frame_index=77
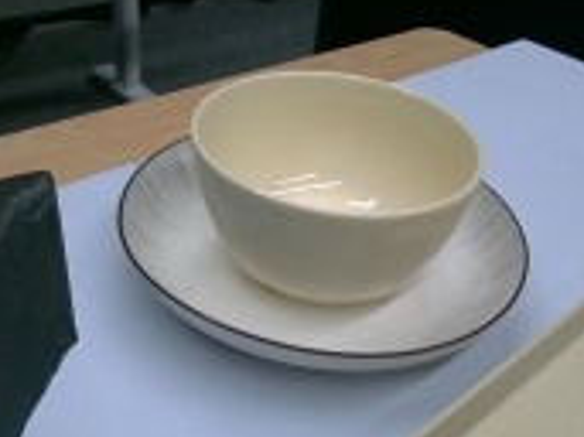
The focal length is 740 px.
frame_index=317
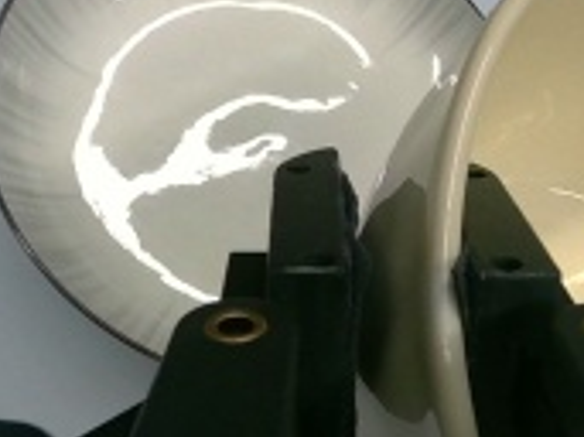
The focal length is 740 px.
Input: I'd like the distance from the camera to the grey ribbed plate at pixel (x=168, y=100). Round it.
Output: 27 cm
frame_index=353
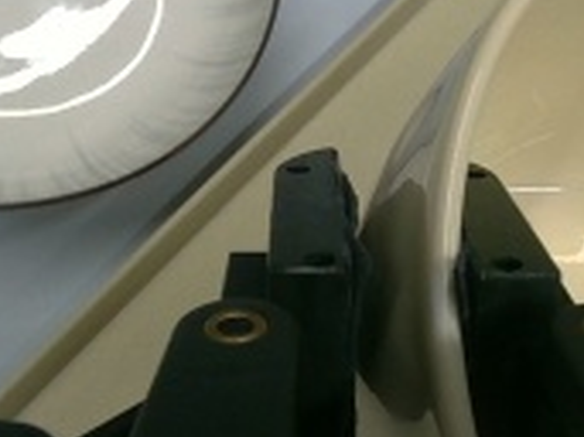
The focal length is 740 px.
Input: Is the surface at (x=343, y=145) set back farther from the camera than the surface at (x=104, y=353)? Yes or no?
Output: yes
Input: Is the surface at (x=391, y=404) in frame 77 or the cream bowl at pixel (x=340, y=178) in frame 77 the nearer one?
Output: the surface at (x=391, y=404) in frame 77
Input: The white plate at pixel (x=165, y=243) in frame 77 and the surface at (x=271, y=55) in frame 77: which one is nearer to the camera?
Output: the white plate at pixel (x=165, y=243) in frame 77
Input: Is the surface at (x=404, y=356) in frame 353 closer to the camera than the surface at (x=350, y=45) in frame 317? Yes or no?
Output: yes
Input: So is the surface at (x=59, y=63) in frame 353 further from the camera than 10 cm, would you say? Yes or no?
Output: yes
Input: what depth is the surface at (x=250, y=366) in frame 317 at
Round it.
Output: 7 cm
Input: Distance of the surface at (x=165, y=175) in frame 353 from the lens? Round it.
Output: 24 cm
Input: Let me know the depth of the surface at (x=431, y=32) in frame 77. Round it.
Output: 71 cm
